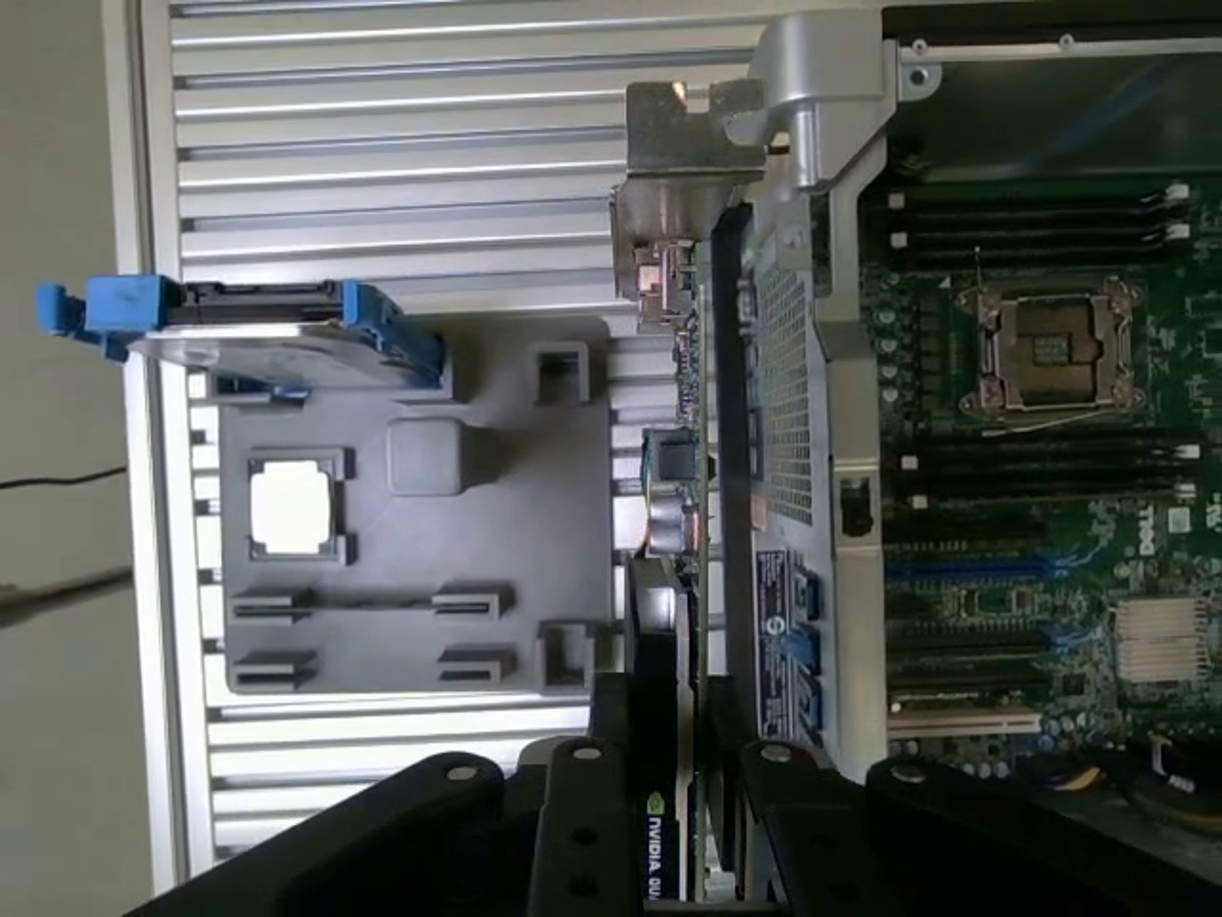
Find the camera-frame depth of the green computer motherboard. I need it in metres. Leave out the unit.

0.398

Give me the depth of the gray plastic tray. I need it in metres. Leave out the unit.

0.417

